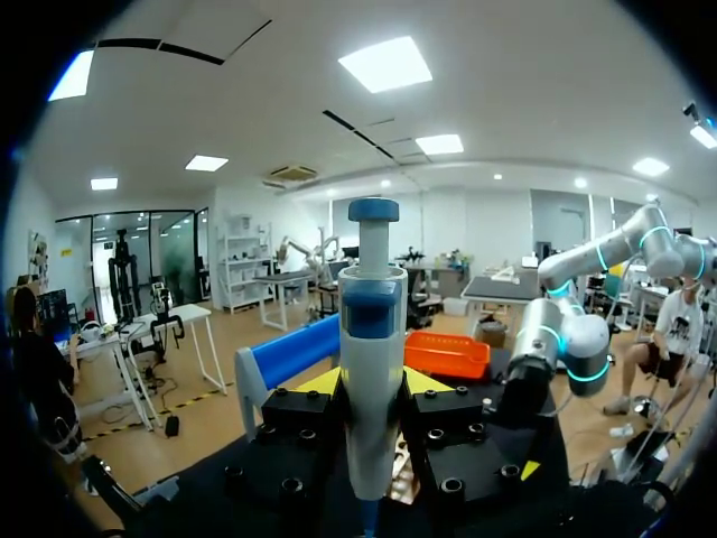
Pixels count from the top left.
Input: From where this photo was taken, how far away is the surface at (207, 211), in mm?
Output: 4186
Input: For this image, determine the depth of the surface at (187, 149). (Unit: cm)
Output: 212.2
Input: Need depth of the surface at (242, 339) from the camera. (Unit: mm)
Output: 2854
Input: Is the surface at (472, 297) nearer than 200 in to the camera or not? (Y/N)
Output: Y
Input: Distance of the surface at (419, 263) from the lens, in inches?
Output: 188.5
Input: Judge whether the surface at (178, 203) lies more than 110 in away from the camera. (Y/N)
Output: Y
